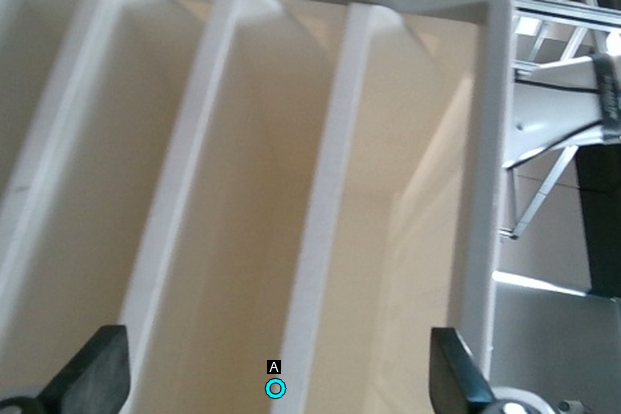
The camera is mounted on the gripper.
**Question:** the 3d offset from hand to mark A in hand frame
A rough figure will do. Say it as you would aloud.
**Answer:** four millimetres to the left, twenty-six millimetres down and twenty-nine millimetres forward

